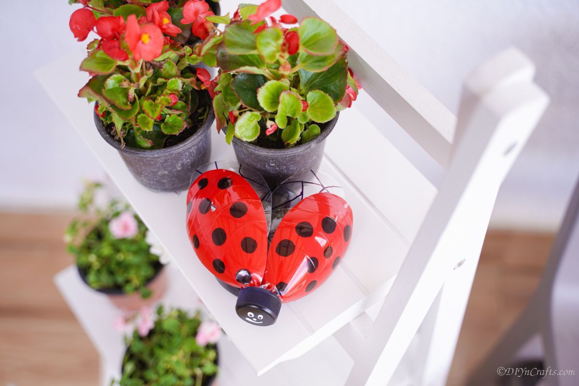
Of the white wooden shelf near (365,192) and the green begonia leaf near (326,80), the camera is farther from the white wooden shelf.
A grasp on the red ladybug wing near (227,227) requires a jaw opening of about 7 centimeters.
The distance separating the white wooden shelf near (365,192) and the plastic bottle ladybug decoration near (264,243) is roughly 16 centimeters.
